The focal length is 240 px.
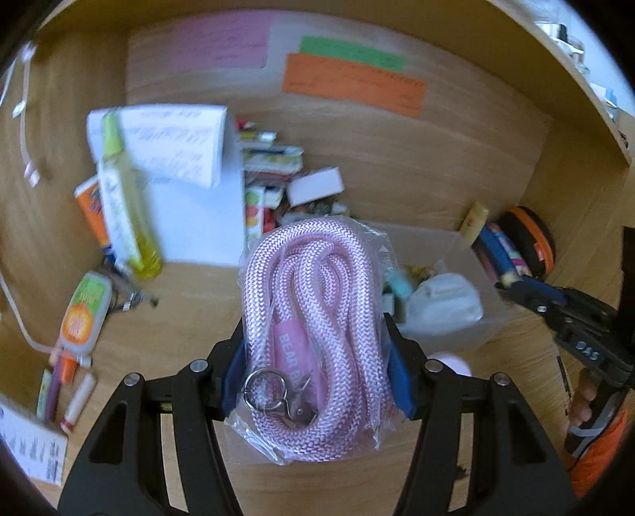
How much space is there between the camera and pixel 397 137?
33.4cm

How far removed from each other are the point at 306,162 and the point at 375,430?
35.5 cm

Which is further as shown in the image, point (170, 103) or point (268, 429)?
point (170, 103)

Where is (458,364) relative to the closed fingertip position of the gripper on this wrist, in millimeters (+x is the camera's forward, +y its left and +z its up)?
(57, -134, -67)

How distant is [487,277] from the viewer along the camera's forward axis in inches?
10.18

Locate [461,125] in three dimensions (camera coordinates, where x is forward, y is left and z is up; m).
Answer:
(0.313, -0.242, 0.219)

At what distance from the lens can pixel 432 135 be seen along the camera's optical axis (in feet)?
1.080

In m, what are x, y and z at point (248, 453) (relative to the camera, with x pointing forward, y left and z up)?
(0.156, 0.060, -0.171)

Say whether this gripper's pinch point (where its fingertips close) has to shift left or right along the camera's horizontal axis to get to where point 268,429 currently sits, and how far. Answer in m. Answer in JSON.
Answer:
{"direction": "left", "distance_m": 0.019}

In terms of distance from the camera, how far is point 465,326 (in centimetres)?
20.9

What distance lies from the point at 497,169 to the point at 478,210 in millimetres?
101

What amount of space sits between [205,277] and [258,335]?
0.780 ft

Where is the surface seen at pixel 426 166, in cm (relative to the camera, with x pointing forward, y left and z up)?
(36.7, -18.6, 15.4)

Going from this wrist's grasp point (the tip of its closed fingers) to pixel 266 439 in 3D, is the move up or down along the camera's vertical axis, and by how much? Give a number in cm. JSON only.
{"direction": "down", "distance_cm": 3.8}

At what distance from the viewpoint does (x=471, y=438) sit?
17.3 centimetres

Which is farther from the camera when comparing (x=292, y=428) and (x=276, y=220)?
(x=276, y=220)

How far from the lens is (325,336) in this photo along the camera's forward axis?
0.097 metres

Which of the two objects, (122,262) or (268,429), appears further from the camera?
(122,262)

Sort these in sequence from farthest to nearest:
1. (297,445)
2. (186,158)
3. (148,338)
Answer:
1. (148,338)
2. (186,158)
3. (297,445)

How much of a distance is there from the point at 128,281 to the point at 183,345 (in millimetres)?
130

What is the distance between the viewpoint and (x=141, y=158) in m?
0.188

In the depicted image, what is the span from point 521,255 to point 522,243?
22 mm

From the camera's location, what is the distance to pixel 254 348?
0.090m

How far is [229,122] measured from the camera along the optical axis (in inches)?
6.86

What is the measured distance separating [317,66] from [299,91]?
0.046m

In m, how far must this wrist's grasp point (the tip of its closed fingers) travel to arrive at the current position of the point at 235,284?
0.196

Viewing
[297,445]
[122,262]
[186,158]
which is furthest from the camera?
[122,262]
